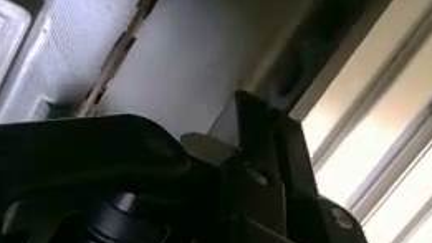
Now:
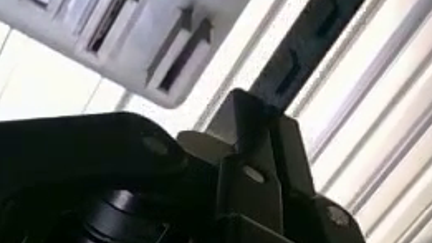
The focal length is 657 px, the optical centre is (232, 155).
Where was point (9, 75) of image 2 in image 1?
out of view
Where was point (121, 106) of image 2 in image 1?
out of view
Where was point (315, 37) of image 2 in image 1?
moved
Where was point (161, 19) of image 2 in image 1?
hidden
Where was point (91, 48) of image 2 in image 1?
hidden
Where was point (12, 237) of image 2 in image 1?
on the gripper
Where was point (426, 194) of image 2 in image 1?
out of view
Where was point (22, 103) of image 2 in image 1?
out of view
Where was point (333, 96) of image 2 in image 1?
out of view
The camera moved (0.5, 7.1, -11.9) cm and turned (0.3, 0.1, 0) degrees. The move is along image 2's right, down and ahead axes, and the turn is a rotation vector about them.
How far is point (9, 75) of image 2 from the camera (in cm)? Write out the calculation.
Match in image 1: out of view, so can't triangulate
Depth ≈ 32.1 cm
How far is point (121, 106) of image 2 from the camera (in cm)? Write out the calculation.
Match in image 1: out of view, so can't triangulate
Depth ≈ 33.2 cm
